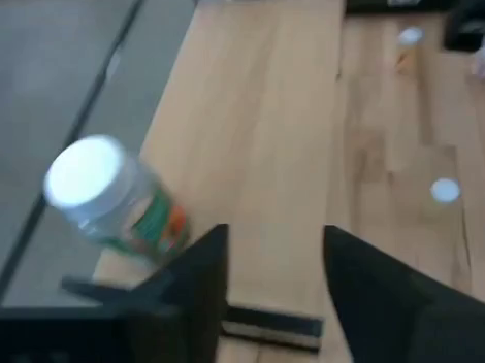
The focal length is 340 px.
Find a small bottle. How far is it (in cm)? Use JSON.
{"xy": [104, 189], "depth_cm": 19.4}
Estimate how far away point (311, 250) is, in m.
0.27
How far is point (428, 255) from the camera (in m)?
0.39
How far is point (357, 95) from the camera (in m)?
0.52
